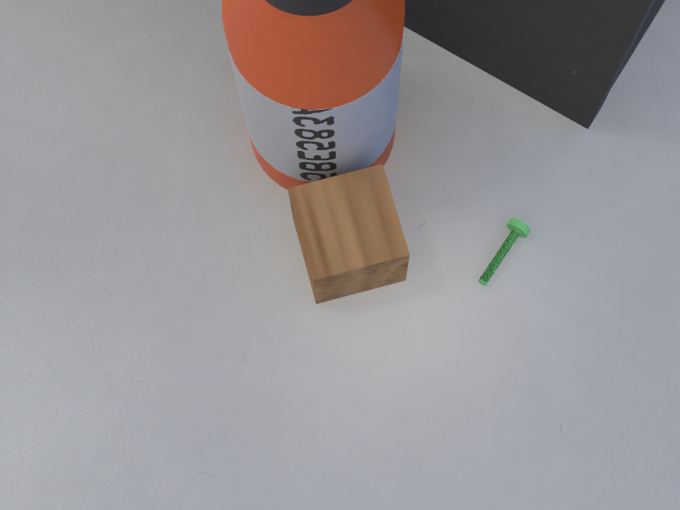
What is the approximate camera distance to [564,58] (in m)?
0.348

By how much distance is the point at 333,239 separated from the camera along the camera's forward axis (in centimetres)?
34.1

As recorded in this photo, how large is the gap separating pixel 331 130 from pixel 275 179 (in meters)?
0.056

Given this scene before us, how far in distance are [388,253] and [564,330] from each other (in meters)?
0.064

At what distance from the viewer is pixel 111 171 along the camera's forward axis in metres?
0.378

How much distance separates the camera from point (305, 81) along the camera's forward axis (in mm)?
293

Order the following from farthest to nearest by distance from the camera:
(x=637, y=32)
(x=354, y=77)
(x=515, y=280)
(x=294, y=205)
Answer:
(x=515, y=280), (x=294, y=205), (x=637, y=32), (x=354, y=77)

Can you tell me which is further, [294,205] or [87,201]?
[87,201]

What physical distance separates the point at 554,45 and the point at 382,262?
0.266 ft

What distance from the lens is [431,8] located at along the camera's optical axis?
1.209 feet

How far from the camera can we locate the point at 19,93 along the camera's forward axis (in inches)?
15.19

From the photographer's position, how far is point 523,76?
1.225 feet

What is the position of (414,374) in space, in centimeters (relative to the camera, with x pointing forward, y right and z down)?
(35.9, 2.3, 3.6)

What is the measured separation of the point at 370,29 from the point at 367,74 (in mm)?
13

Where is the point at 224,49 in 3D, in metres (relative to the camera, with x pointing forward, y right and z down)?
(0.389, -0.038, -0.068)

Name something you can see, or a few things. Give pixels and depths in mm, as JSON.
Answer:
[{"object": "block", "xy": [349, 233], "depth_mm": 341}]

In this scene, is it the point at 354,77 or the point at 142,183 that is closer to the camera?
the point at 354,77

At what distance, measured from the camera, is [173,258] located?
1.213 feet
